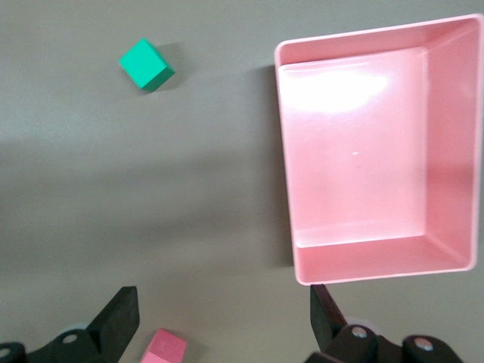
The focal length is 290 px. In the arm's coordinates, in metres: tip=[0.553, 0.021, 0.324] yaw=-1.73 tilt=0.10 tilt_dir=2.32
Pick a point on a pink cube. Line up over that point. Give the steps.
Pink cube: at (165, 348)
Where the gripper would land: (247, 180)
Offset right in the picture ≈ -0.148 m
Offset up in the picture ≈ -0.299 m
Picture right, in the arm's axes = (cos(yaw), sin(yaw)) = (cos(-1.73), sin(-1.73)) = (-0.159, -0.987)
Picture up, in the arm's axes = (-sin(yaw), cos(yaw)) = (0.987, -0.159)
Move = offset right * picture right + offset up * picture up = -0.148 * (-0.159, -0.987) + (-0.299) * (0.987, -0.159) = (-0.272, 0.194) m
Target = tip + move = (0.553, 0.021) + (-0.272, 0.194) = (0.281, 0.215) m
Length of the move = sqrt((-0.272)^2 + 0.194^2) = 0.334 m
Already lined up (within 0.02 m)? 0.334 >= 0.02, so no
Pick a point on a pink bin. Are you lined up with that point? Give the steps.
Pink bin: at (380, 105)
Where the gripper would land: (247, 180)
Offset right in the picture ≈ 0.206 m
Offset up in the picture ≈ 0.118 m
Picture right, in the arm's axes = (cos(yaw), sin(yaw)) = (cos(-1.73), sin(-1.73)) = (-0.159, -0.987)
Picture up, in the arm's axes = (-sin(yaw), cos(yaw)) = (0.987, -0.159)
Move = offset right * picture right + offset up * picture up = 0.206 * (-0.159, -0.987) + 0.118 * (0.987, -0.159) = (0.084, -0.222) m
Target = tip + move = (0.553, 0.021) + (0.084, -0.222) = (0.637, -0.201) m
Length of the move = sqrt(0.084^2 + (-0.222)^2) = 0.237 m
Lined up (within 0.02 m)? 0.237 >= 0.02, so no
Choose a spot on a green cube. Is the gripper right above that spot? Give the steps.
Green cube: at (144, 63)
Where the gripper would land: (247, 180)
Offset right in the picture ≈ -0.137 m
Offset up in the picture ≈ 0.172 m
Picture right, in the arm's axes = (cos(yaw), sin(yaw)) = (cos(-1.73), sin(-1.73)) = (-0.159, -0.987)
Picture up, in the arm's axes = (-sin(yaw), cos(yaw)) = (0.987, -0.159)
Move = offset right * picture right + offset up * picture up = -0.137 * (-0.159, -0.987) + 0.172 * (0.987, -0.159) = (0.192, 0.108) m
Target = tip + move = (0.553, 0.021) + (0.192, 0.108) = (0.745, 0.129) m
Length of the move = sqrt(0.192^2 + 0.108^2) = 0.220 m
Lined up (within 0.02 m)? 0.220 >= 0.02, so no
